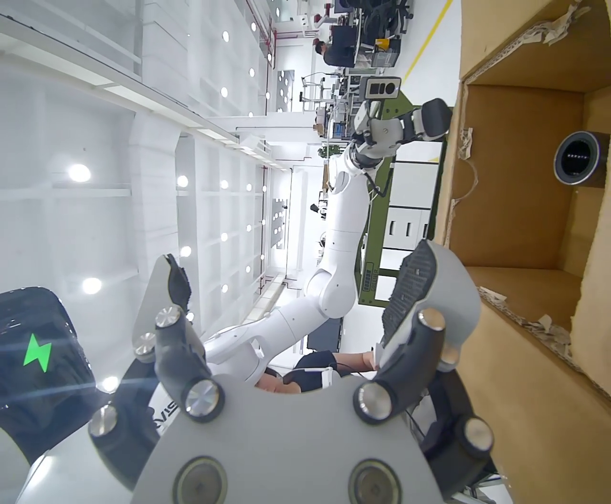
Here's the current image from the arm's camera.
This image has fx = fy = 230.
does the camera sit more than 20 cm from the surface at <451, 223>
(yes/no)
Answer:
yes
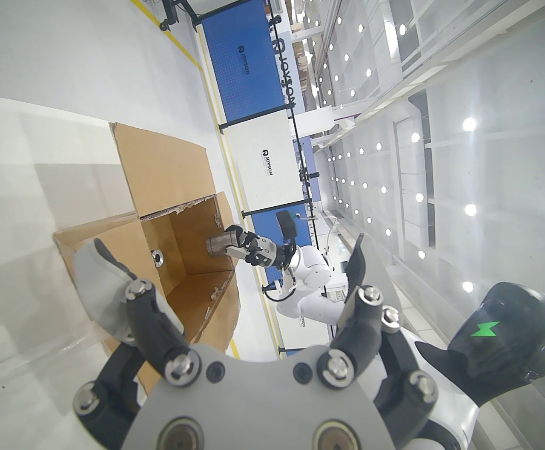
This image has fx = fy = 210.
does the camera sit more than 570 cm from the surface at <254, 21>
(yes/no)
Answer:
no
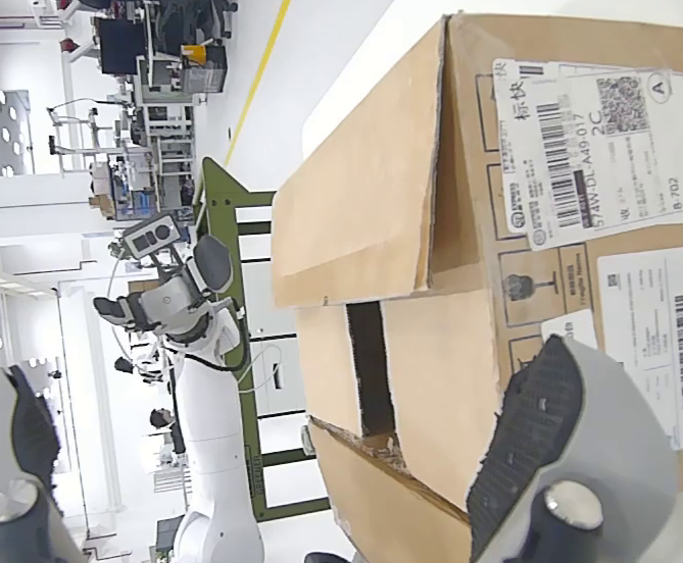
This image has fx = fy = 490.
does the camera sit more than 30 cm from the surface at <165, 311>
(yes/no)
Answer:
yes
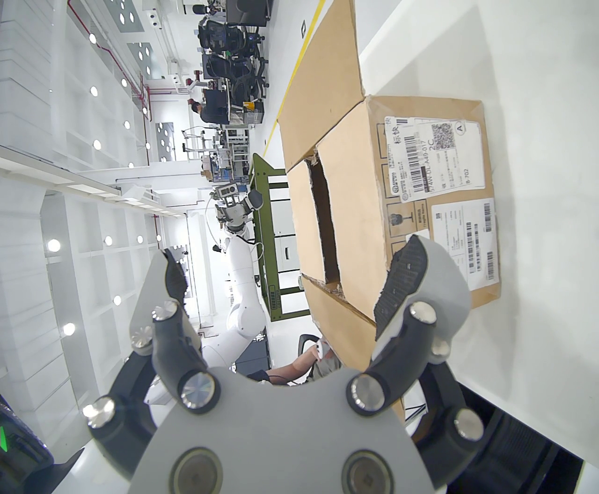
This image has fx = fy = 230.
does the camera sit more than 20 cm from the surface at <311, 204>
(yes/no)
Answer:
yes
